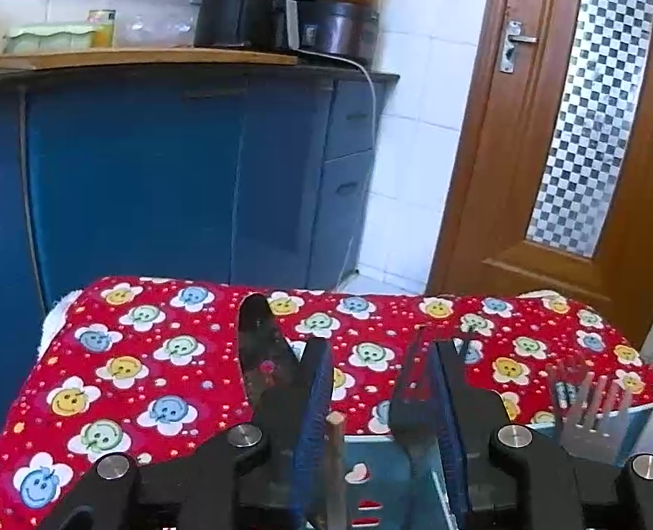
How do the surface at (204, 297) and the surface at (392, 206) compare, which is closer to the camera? The nearer to the camera, of the surface at (204, 297) and the surface at (392, 206), is the surface at (204, 297).
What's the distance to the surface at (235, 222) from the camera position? From where the picture was taken, the surface at (235, 222) is about 97 cm away.
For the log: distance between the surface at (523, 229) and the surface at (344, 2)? The 3D distance between the surface at (523, 229) and the surface at (344, 2) comes to 97 cm.
